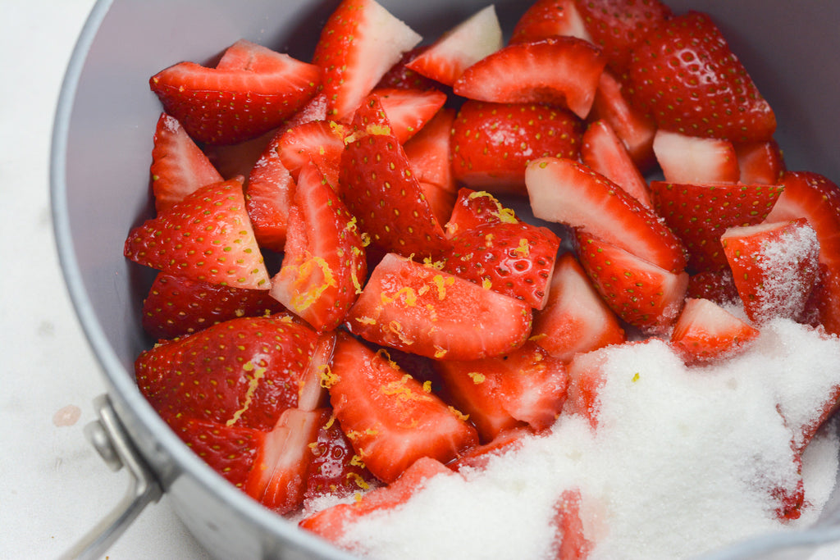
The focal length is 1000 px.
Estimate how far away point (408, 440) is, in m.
0.186
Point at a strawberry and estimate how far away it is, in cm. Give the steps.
Pixel: (435, 313)
Edge pixels: (357, 300), (528, 330)
Apparent span = √((528 − 357)² + (330 − 300)²) = 174 px
Real span ≈ 3.4 cm
Depth = focal length × real span / apparent span = 1000 × 3.4 / 174 = 19.5 cm
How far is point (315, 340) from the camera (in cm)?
19.4
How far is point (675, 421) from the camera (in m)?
0.186
